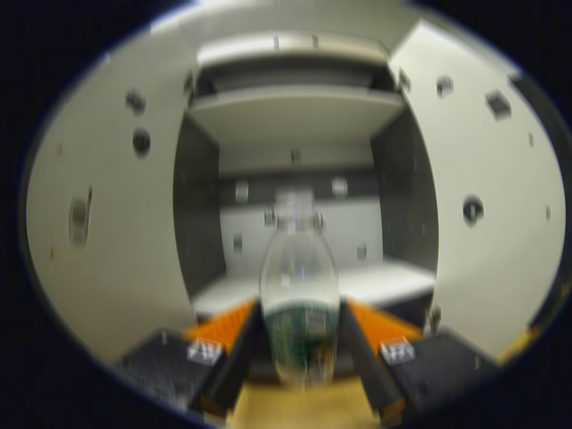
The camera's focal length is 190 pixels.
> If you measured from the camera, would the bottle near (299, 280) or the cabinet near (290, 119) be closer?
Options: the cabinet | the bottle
the bottle
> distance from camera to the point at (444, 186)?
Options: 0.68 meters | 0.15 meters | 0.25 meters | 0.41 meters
0.25 meters
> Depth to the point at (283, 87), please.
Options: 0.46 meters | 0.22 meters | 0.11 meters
0.46 meters
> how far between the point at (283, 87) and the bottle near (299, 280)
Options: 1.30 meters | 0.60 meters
0.60 meters
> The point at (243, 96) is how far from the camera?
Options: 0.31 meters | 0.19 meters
0.31 meters
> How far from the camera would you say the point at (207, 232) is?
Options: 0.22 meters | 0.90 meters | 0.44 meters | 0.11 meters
0.44 meters
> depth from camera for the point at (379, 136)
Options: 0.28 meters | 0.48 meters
0.48 meters
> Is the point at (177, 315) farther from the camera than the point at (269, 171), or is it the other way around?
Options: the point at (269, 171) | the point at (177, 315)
the point at (269, 171)
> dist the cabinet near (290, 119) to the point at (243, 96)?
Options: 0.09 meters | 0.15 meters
0.15 meters
